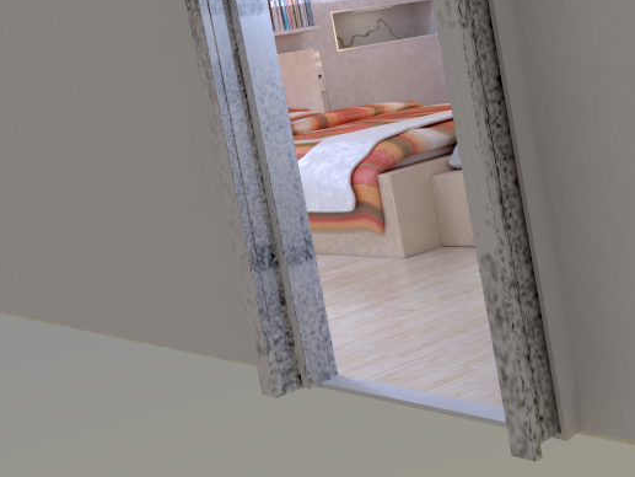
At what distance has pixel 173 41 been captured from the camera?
331cm

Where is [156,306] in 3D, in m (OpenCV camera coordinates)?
(-0.55, 0.23, 3.85)

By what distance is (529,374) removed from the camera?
2.23 metres

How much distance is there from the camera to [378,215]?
4.57 meters

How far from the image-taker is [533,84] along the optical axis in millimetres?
2154

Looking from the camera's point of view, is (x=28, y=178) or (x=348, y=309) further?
(x=28, y=178)

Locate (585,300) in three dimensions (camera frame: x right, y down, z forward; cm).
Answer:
(54, 13, 219)

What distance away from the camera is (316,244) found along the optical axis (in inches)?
199

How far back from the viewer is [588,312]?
2.19 meters

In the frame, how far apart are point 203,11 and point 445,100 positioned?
5993 millimetres

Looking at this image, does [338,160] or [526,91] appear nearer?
[526,91]

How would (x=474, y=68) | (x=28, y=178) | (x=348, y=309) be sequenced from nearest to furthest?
1. (x=474, y=68)
2. (x=348, y=309)
3. (x=28, y=178)

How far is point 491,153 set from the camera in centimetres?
216

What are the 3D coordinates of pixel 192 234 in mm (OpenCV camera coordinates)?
(-395, -15, 3507)

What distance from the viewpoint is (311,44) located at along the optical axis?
25.9 ft

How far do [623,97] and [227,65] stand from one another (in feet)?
3.92

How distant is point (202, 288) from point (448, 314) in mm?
792

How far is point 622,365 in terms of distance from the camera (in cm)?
215

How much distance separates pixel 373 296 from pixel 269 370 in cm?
104

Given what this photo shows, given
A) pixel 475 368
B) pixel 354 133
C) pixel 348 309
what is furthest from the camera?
pixel 354 133

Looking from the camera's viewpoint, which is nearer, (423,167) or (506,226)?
(506,226)

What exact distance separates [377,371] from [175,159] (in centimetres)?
100

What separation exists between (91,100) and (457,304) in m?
1.47
